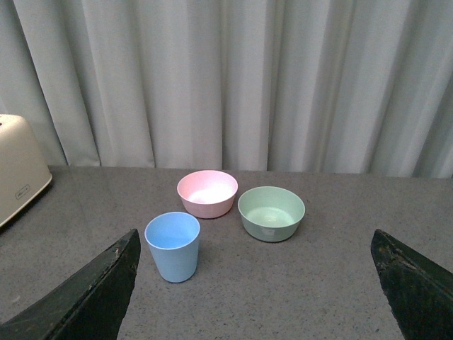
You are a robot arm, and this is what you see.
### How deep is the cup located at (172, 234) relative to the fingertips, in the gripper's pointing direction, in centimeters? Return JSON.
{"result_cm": 26.0}

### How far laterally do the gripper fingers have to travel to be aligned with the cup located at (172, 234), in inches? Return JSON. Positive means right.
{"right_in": -3.7}

